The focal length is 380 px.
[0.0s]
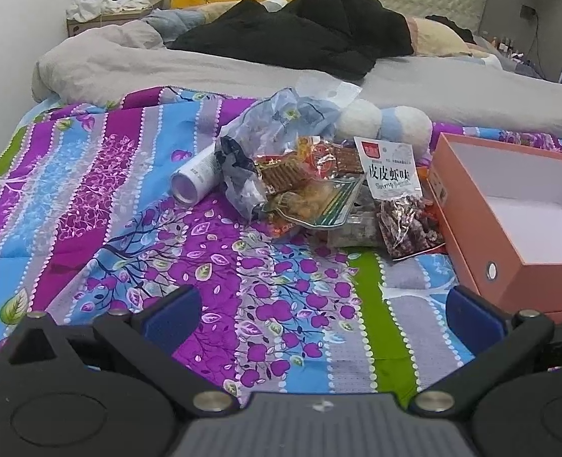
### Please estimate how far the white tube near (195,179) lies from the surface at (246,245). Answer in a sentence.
The estimated distance from the surface at (246,245) to the white tube near (195,179) is 12.3 centimeters.

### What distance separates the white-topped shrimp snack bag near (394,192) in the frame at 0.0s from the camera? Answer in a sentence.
The white-topped shrimp snack bag near (394,192) in the frame at 0.0s is at a depth of 52.9 centimeters.

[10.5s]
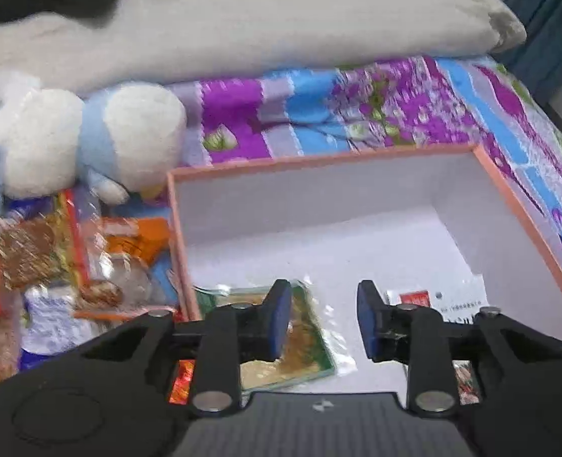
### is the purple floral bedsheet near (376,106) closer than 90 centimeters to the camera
Yes

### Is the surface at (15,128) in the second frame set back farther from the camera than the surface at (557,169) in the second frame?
No

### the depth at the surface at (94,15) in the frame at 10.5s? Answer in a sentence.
The range from the camera to the surface at (94,15) in the frame at 10.5s is 45.7 centimeters.

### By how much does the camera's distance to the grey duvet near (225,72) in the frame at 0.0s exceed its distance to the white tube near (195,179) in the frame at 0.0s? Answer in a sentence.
The depth offset of the grey duvet near (225,72) in the frame at 0.0s relative to the white tube near (195,179) in the frame at 0.0s is 27.7 centimeters.

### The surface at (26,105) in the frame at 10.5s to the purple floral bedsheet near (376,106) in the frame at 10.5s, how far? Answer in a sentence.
In the real scene, the surface at (26,105) in the frame at 10.5s and the purple floral bedsheet near (376,106) in the frame at 10.5s are separated by 46.8 centimeters, point to point.

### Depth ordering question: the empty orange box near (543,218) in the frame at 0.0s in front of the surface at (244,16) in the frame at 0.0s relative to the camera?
Yes

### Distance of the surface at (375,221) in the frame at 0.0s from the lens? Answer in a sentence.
The surface at (375,221) in the frame at 0.0s is at a depth of 50.3 centimeters.

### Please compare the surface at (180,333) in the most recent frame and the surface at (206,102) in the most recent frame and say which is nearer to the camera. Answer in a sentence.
Comparing how far the surface at (180,333) in the most recent frame and the surface at (206,102) in the most recent frame are from the camera, the nearer is the surface at (180,333) in the most recent frame.

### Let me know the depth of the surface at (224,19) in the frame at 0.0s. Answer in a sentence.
The range from the camera to the surface at (224,19) in the frame at 0.0s is 98.9 centimeters.

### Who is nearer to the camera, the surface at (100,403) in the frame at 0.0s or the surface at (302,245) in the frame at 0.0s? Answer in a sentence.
Between the surface at (100,403) in the frame at 0.0s and the surface at (302,245) in the frame at 0.0s, the lens is nearest to the surface at (100,403) in the frame at 0.0s.

